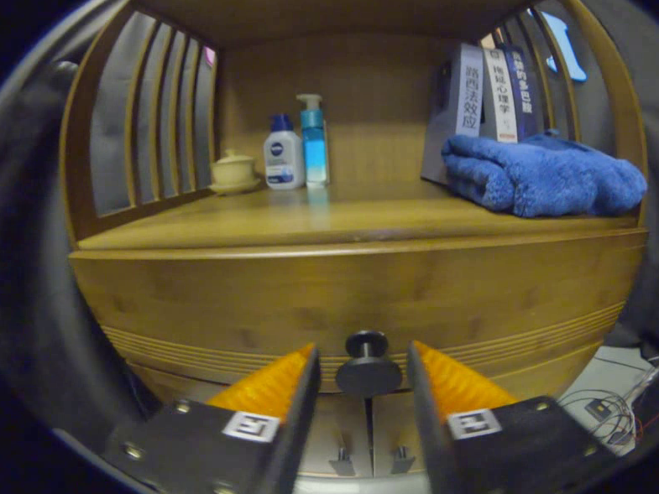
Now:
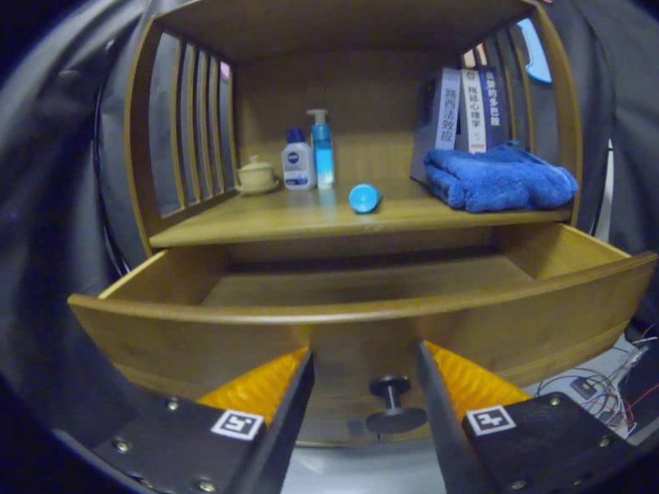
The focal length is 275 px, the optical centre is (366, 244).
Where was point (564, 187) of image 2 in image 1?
[635, 185]
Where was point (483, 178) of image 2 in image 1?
[540, 164]
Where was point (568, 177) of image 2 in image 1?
[636, 172]
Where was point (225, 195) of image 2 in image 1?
[196, 194]
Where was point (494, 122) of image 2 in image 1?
[526, 109]
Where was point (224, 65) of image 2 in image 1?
[208, 50]
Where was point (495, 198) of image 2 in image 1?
[558, 195]
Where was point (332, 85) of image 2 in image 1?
[329, 69]
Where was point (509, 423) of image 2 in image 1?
on the gripper
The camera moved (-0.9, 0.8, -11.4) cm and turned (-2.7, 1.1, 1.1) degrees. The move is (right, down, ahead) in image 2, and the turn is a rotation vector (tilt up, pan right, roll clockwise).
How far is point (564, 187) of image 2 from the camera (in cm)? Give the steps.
Same point in image 1: (635, 185)
Lens distortion: too large to triangulate
Depth ≈ 25.8 cm
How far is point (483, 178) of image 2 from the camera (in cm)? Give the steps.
Same point in image 1: (540, 164)
Lens distortion: too large to triangulate
Depth ≈ 27.2 cm
